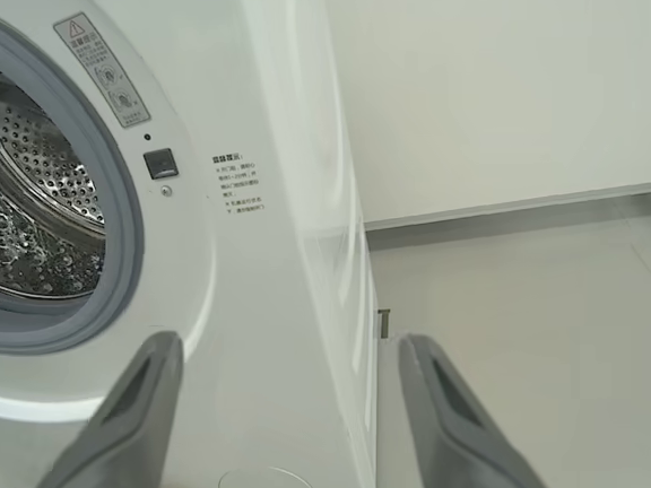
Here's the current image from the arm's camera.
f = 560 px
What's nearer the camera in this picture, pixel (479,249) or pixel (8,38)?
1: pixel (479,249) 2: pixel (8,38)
2
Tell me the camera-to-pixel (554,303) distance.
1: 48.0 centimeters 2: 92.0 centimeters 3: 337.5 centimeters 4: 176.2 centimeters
2
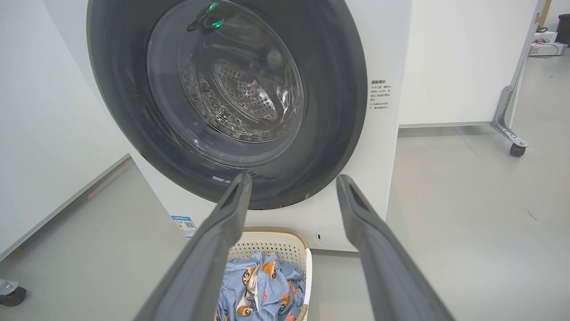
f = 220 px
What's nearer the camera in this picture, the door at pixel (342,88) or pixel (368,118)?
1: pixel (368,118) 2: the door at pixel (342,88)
2
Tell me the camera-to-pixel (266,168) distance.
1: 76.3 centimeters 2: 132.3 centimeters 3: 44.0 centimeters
3
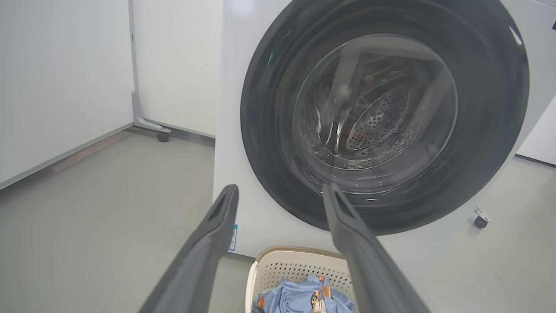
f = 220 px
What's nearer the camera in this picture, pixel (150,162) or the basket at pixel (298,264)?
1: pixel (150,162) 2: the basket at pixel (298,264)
2
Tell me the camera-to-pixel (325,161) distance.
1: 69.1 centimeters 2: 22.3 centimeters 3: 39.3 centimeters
3
